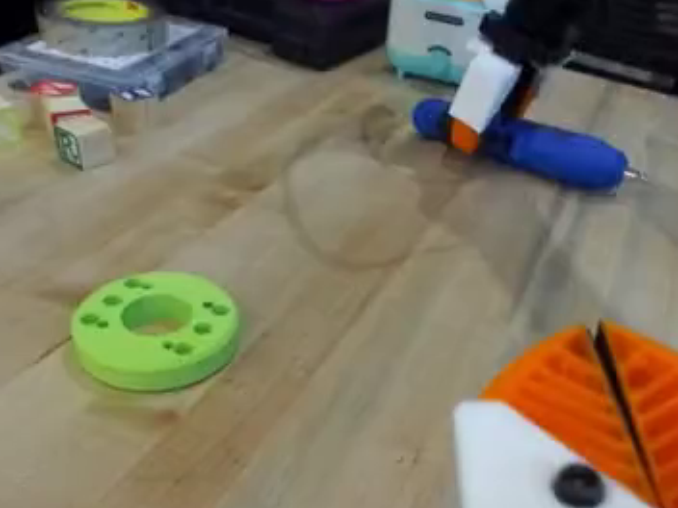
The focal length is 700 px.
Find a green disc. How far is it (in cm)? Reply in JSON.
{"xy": [155, 322], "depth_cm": 41.2}
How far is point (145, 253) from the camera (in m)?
0.47
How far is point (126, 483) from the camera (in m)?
0.33
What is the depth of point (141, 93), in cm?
59.9
